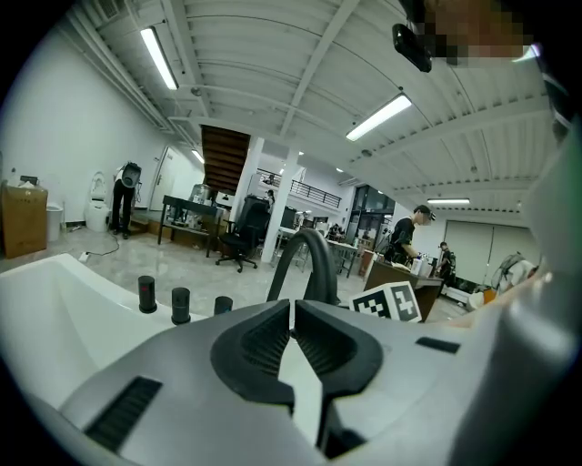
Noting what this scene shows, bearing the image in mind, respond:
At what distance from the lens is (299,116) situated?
216.0 centimetres

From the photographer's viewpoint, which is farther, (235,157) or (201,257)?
(235,157)

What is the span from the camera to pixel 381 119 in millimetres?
1362

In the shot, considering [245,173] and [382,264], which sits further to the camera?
[245,173]

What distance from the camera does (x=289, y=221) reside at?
11.282 ft

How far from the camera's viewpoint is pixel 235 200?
2.936m

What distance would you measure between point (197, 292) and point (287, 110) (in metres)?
3.179

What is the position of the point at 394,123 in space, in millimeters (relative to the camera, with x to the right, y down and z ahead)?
(1704, -1796, 1581)

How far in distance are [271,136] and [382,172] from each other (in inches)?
118.24

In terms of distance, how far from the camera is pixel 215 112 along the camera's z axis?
7.464ft

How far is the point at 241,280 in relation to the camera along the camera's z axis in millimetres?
1790

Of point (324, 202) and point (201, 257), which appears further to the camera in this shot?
point (324, 202)

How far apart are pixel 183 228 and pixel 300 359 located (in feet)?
9.202

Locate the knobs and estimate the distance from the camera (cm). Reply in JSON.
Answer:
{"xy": [182, 305], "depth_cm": 24.5}

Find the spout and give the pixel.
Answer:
[314, 264]

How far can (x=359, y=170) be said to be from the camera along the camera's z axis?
340.8 cm

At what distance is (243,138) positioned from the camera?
9.977 ft

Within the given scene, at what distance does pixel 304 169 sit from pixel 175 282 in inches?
229.58

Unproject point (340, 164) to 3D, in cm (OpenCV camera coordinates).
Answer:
(130.4, -177.9, 325.8)
